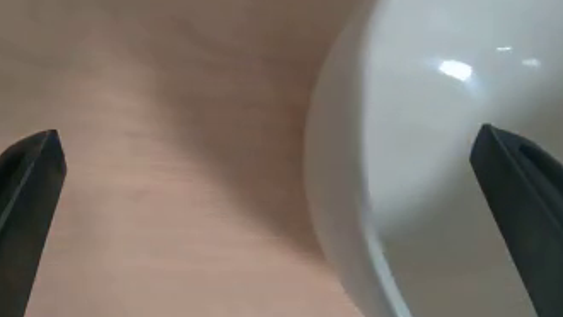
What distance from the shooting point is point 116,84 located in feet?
0.51

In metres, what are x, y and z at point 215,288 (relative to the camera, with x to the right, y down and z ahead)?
(-0.020, 0.038, 0.161)

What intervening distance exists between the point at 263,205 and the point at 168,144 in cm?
3.5

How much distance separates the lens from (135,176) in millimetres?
154

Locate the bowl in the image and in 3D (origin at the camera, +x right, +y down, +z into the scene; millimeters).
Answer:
(437, 181), at (53, 8, 199)

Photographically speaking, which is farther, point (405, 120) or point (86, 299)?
point (405, 120)

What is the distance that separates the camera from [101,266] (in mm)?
146

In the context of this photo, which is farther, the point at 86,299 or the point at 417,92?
the point at 417,92

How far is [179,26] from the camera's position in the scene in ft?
0.55

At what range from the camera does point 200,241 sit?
16.1 centimetres

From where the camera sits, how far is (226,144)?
16.9cm

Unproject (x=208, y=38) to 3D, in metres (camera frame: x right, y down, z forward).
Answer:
(-0.023, -0.037, 0.172)

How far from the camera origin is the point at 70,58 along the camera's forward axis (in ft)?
0.49

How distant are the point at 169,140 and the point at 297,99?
46 millimetres

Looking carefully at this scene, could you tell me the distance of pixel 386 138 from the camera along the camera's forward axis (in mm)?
191

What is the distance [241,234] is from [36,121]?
67 millimetres
